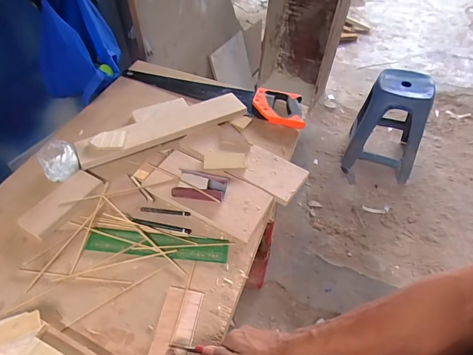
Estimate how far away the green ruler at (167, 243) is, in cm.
61.4
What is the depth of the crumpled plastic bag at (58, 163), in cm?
69.8
